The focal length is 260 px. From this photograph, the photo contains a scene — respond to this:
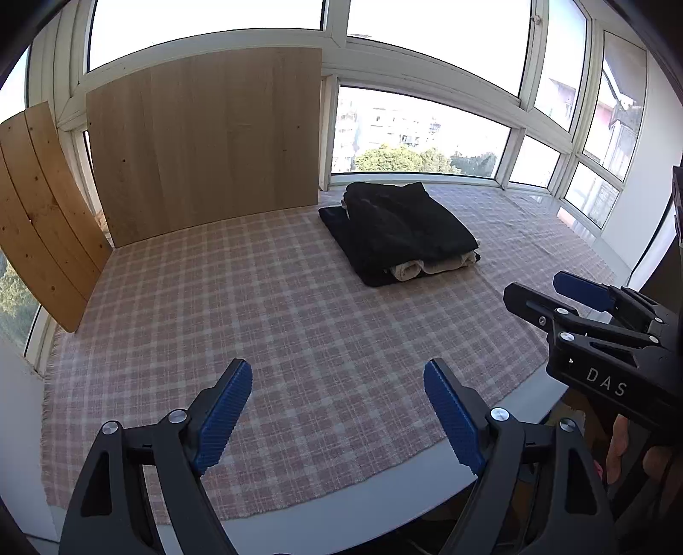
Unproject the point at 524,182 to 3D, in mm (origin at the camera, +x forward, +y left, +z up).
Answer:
(1143, -1065, 612)

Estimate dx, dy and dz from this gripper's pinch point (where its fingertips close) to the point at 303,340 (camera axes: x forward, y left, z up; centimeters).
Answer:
(23.8, 5.0, -3.8)

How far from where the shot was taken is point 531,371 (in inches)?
13.34

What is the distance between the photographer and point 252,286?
43.8 centimetres

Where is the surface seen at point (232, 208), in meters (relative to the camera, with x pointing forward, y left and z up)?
(0.585, 0.257, 0.195)

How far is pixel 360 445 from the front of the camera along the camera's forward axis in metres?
0.267

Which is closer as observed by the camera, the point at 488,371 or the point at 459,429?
the point at 459,429

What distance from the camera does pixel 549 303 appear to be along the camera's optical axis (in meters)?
0.155

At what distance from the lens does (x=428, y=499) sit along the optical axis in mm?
217

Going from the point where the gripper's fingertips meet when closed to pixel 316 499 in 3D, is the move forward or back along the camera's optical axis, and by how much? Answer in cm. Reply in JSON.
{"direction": "forward", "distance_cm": 8.6}

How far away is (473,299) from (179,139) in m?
0.691

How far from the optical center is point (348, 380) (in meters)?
0.329

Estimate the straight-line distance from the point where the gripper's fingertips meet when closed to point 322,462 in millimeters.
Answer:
199

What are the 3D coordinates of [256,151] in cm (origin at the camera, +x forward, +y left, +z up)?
(52.1, 18.6, 31.2)

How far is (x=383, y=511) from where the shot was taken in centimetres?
20.9

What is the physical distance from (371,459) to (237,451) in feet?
0.506

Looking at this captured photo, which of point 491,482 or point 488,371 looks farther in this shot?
point 488,371

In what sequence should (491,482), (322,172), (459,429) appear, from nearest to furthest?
1. (491,482)
2. (459,429)
3. (322,172)

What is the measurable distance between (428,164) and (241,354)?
0.892 metres

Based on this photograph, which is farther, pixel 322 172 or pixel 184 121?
pixel 322 172

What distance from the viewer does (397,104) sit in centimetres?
65.5

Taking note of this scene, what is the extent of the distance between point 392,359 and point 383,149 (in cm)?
68.7

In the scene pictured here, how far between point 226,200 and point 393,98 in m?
0.572

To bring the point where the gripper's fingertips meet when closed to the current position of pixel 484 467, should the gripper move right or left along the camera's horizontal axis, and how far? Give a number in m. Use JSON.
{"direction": "right", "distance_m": 0.043}

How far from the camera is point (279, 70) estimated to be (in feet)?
1.352

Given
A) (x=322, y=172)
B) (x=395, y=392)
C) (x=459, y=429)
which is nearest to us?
(x=459, y=429)

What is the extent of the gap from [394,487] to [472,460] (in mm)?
237
